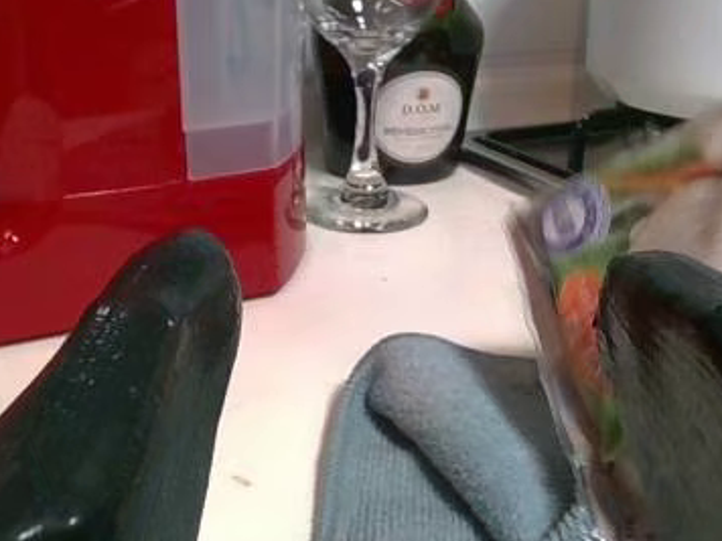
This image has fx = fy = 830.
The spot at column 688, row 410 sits 3 in from the camera.
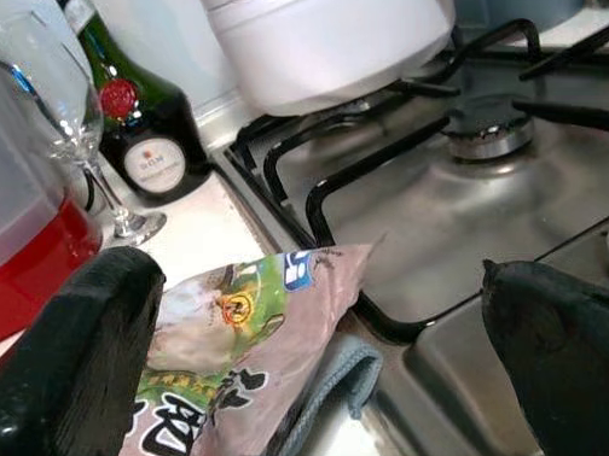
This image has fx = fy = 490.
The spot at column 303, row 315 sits 8 in from the camera.
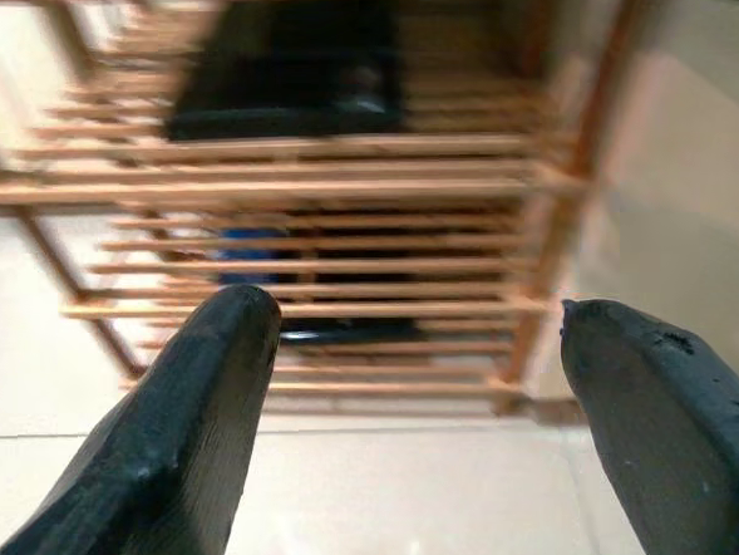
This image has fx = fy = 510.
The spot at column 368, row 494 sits 30 in from the camera.
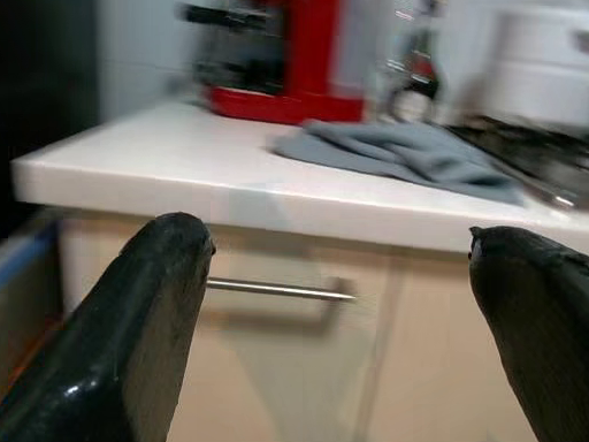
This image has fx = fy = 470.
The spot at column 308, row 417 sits 19 in from the camera.
